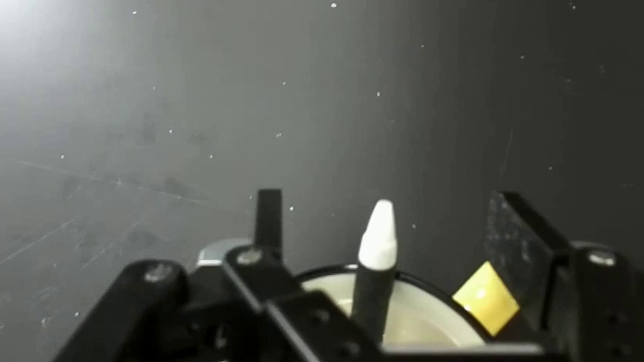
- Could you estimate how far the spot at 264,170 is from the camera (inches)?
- It's about 11.4 inches away.
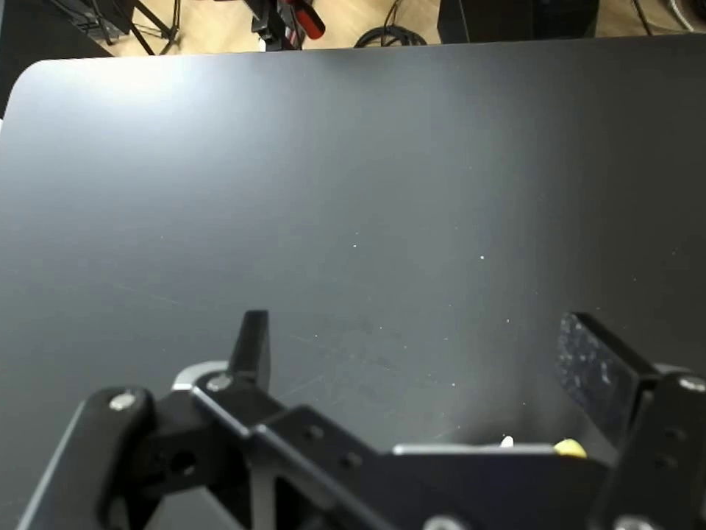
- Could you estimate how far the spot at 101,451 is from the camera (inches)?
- It's about 3.6 inches away.
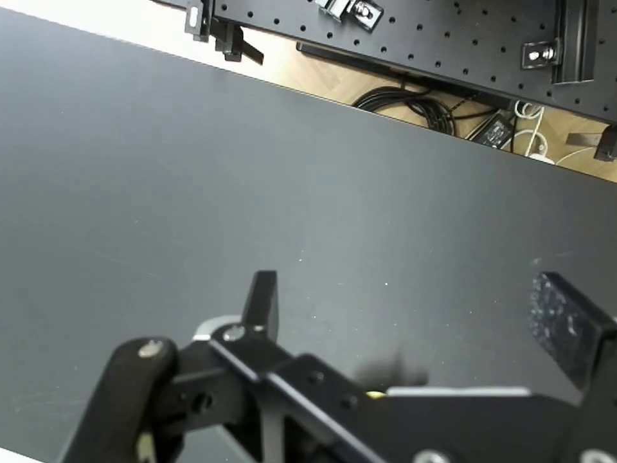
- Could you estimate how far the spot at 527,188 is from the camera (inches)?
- It's about 22.9 inches away.
